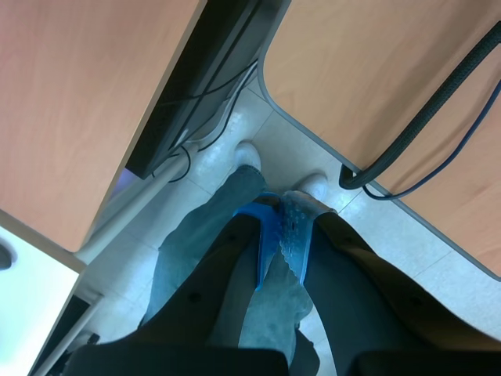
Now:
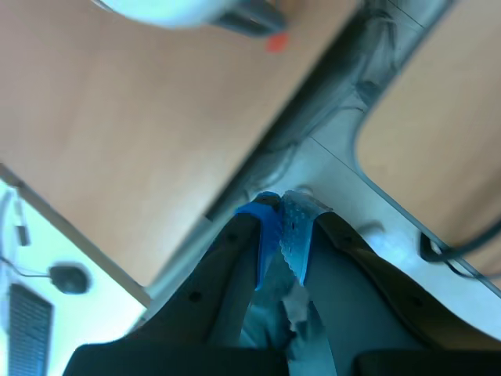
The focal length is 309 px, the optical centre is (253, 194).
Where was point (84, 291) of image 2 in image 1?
[10, 265]
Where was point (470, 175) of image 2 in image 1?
[374, 95]
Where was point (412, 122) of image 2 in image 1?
[316, 43]
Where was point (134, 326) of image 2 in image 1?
[72, 295]
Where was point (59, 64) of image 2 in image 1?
out of view
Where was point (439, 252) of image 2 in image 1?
[355, 177]
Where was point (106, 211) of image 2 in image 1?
[16, 176]
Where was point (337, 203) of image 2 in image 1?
[279, 155]
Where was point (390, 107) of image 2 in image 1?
[292, 29]
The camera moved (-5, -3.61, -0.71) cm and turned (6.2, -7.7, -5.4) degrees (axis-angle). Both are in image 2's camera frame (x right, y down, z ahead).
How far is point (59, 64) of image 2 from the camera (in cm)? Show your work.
Same point in image 1: out of view, so can't triangulate
Estimated depth ≈ 47.4 cm
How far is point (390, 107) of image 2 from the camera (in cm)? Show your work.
Same point in image 1: (292, 29)
Lens distortion: small
With the camera's turn undone = (292, 29) rotated by (-6.2, 7.7, 5.4) degrees = (346, 72)
Parallax in x = 346 - 390 = -44 px
Pixels from centre = 346 - 253 = 93 px
Depth = (focal length * move right - pixels from centre * move ahead) / parallax = (309 * (-5) - 93 * (-0.71)) / (-44) = (-1545 - (-66.03)) / (-44) = -1478.97 / (-44) = 33.6 cm
